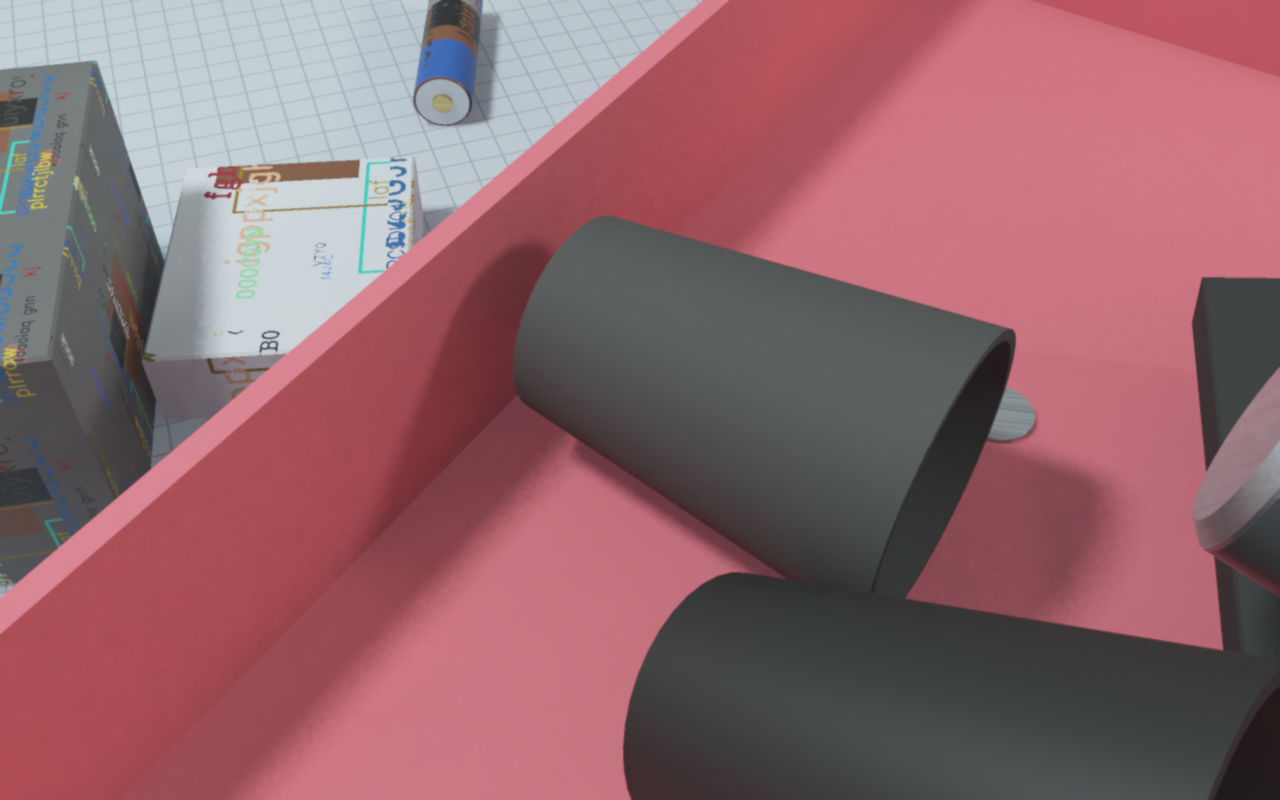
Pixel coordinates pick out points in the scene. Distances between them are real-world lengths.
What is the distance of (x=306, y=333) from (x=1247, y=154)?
0.329m

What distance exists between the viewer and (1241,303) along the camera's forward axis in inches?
14.20

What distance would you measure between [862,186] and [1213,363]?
14.4 cm

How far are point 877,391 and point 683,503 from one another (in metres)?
0.060

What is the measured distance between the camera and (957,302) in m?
0.417

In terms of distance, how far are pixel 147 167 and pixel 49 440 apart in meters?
0.183

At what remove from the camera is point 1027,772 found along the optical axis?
0.688 ft

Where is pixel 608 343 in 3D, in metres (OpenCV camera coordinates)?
(-0.007, -0.013, 0.318)

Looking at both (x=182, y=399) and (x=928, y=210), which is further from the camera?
(x=928, y=210)

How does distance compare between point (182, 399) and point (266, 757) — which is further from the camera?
point (182, 399)

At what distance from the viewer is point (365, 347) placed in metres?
0.312

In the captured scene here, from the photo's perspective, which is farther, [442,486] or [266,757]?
[442,486]

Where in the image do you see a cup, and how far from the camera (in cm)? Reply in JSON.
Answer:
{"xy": [766, 397], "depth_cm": 29.7}

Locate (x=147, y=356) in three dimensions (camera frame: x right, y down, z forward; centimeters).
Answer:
(-13.6, -1.2, 36.8)

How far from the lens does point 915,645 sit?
0.239 m

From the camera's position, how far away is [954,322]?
0.992 feet

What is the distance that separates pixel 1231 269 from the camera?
0.428 metres

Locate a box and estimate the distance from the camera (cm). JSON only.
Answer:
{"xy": [268, 268], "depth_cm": 39.3}

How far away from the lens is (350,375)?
1.023ft
